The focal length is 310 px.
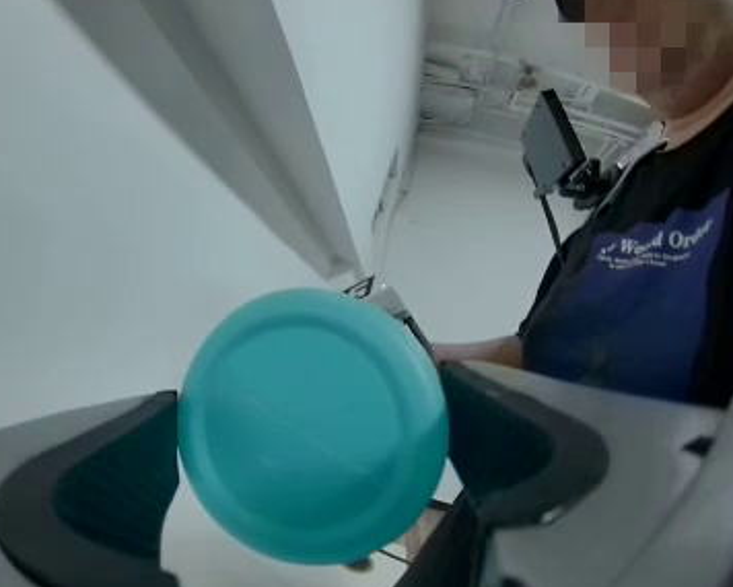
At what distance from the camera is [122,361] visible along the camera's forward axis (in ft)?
1.564

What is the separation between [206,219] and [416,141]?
8.332 feet

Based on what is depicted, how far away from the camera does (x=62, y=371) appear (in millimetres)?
349

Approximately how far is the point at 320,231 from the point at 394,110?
2.209ft

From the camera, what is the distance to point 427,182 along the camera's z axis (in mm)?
2593

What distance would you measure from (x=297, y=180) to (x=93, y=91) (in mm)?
650

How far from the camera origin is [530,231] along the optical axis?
8.202 ft

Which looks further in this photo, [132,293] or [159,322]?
[159,322]

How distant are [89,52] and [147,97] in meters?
0.114

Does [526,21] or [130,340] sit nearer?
[130,340]

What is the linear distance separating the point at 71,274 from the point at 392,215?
7.610 ft

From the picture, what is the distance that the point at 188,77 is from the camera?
370 mm

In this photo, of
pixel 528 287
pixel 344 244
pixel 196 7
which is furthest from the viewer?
pixel 528 287

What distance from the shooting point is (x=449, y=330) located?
2.450 m

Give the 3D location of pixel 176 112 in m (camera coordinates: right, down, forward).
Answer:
(-0.306, -0.285, 0.382)

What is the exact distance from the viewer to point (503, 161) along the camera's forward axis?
2.572m

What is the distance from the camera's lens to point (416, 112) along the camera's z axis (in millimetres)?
2215

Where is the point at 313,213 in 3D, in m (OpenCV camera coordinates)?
(-0.198, -0.305, 1.148)

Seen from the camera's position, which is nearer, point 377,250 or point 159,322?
point 159,322

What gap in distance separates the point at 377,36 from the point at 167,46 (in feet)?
2.130

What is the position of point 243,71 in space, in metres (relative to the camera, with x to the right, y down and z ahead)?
(-0.208, -0.386, 0.422)

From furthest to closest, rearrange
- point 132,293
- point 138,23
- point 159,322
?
point 159,322 → point 132,293 → point 138,23

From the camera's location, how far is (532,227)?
2.501m
